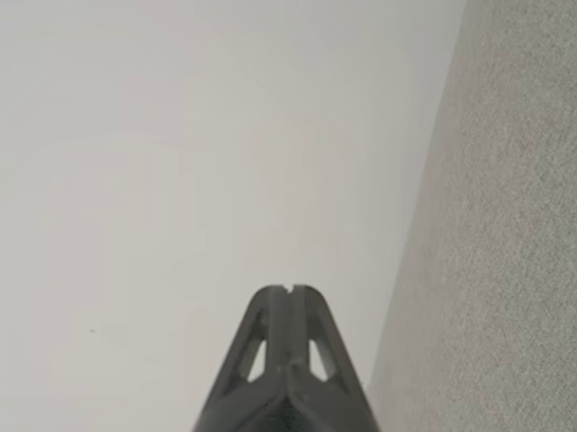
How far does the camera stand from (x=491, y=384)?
27.6 centimetres

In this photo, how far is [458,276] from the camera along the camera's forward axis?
32.6 centimetres

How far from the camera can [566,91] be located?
0.728 ft

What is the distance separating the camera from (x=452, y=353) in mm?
332

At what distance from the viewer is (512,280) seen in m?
0.260

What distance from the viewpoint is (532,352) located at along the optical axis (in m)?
0.241

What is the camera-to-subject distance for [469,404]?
0.302m

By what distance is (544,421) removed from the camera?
0.231 metres
